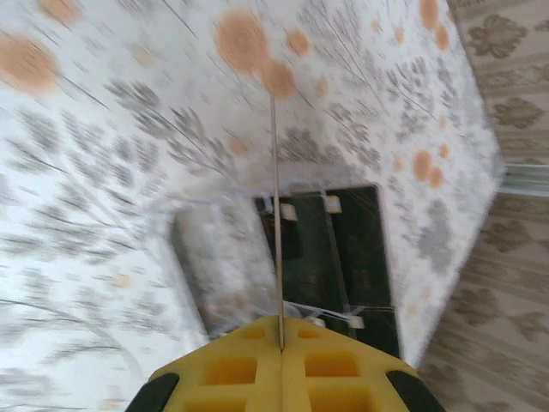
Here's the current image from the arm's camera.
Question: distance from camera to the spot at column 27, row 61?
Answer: 18.1 cm

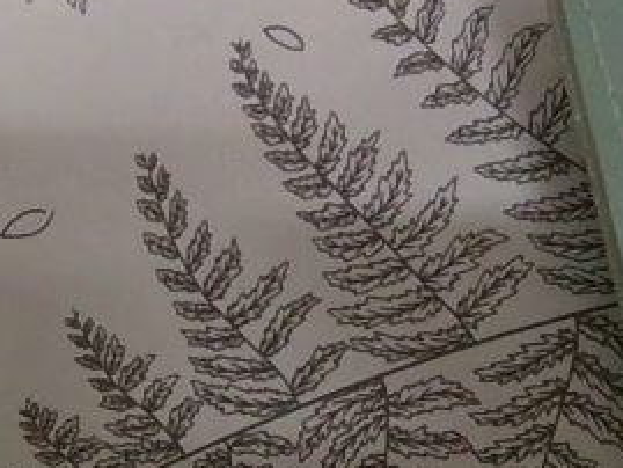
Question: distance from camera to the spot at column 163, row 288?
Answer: 10.8 cm

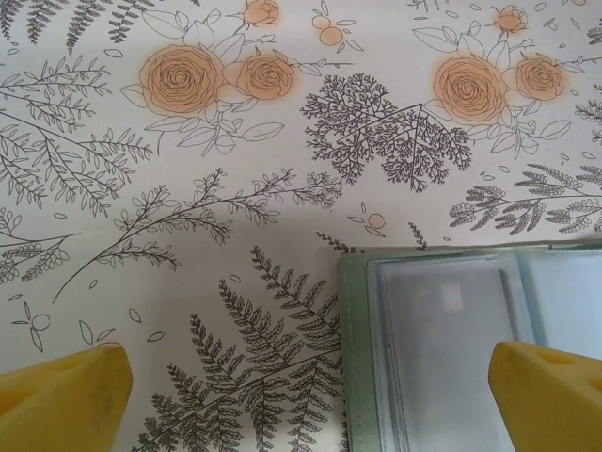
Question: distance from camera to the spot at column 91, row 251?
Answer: 15.4 cm

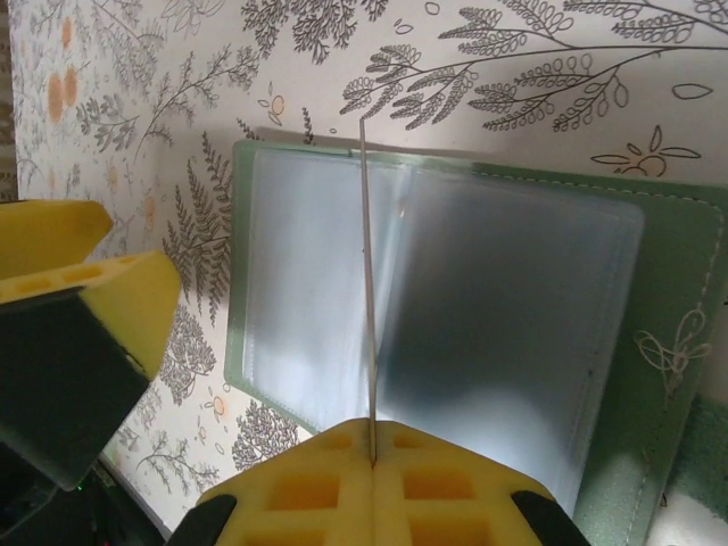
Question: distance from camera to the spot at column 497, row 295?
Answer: 11.7 cm

